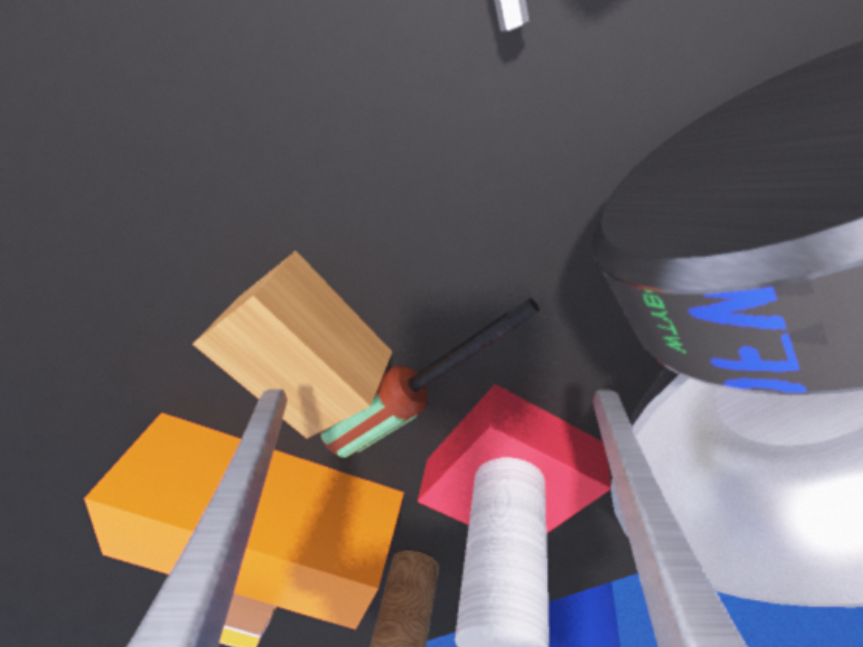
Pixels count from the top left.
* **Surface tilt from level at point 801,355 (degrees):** 22
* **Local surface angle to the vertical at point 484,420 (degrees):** 1
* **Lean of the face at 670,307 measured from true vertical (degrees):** 41
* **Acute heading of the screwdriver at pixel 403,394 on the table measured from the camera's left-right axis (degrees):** 45
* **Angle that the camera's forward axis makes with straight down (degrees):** 35
